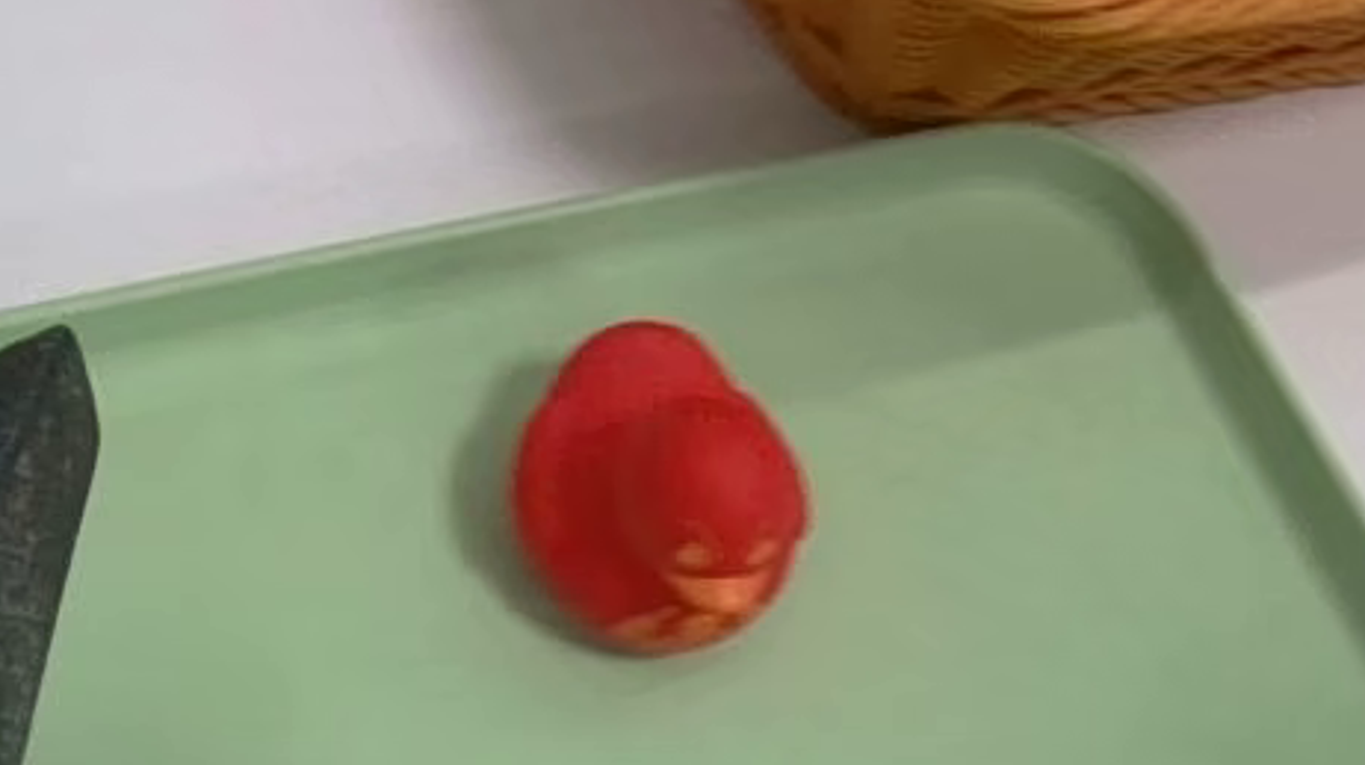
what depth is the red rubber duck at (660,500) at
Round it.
27 cm
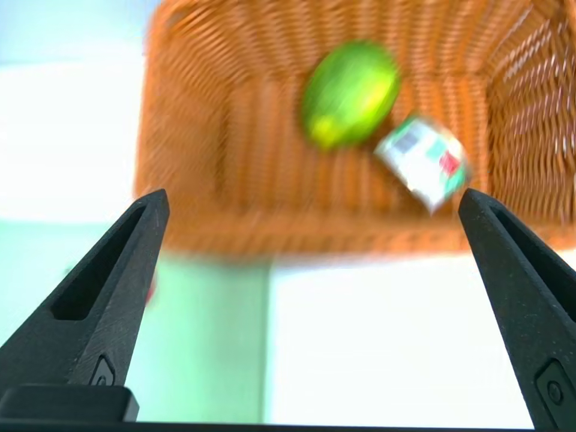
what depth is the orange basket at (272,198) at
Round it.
33 cm
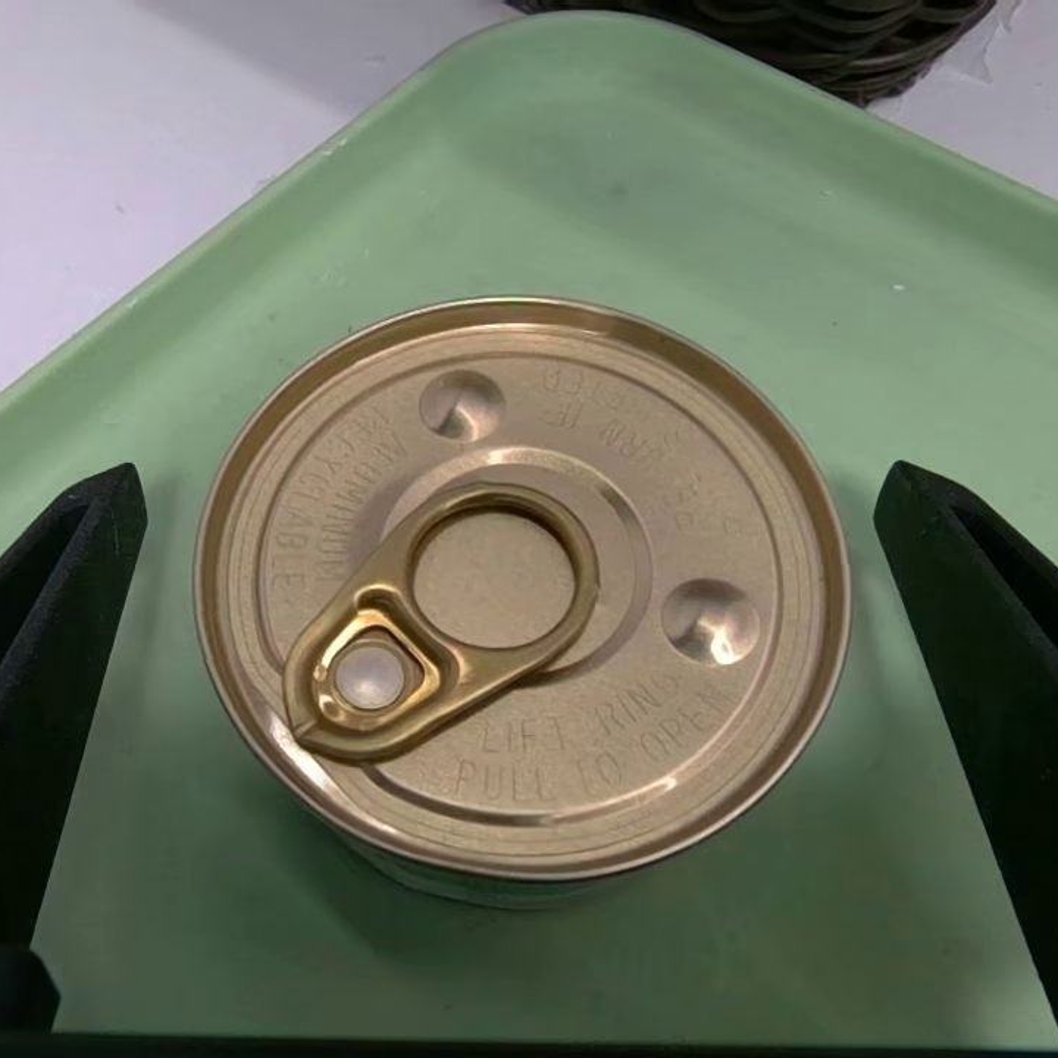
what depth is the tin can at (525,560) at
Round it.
10 cm
